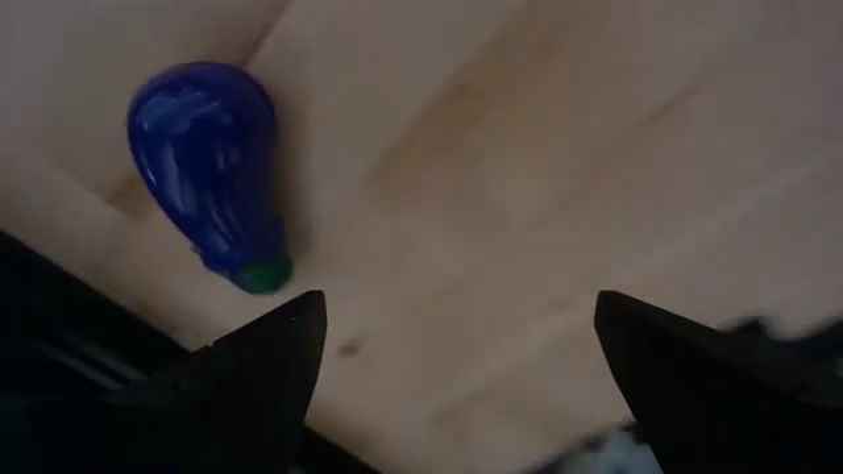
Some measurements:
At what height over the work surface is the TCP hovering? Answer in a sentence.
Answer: To bring its tips level with the work surface, the hand must descend 1.8 in.
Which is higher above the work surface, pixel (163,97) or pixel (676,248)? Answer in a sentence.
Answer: The one that's higher is pixel (163,97).
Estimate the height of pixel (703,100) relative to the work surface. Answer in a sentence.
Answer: Relative to the work surface, the height of pixel (703,100) is 0.0 in.
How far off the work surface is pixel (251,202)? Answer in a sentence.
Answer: Pixel (251,202) is 0.8 in above the work surface.
